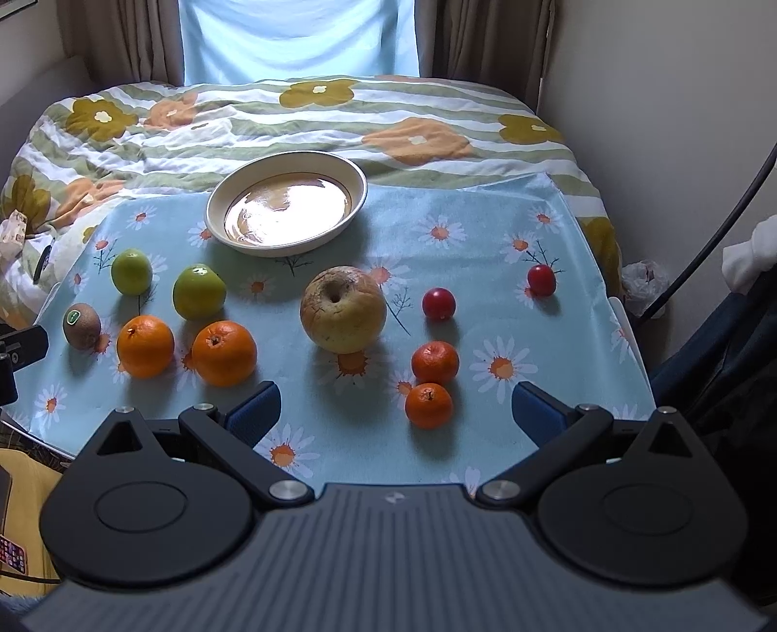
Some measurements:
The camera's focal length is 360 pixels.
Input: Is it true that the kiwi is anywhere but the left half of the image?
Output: no
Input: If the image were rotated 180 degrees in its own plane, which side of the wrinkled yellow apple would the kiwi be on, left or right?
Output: right
